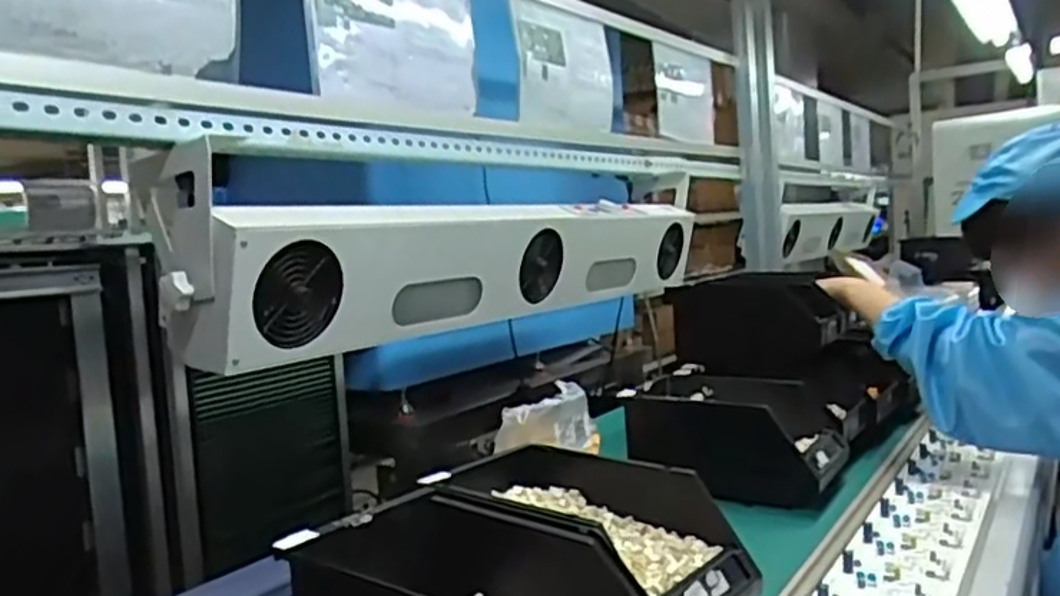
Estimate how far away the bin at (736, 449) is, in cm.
103.3
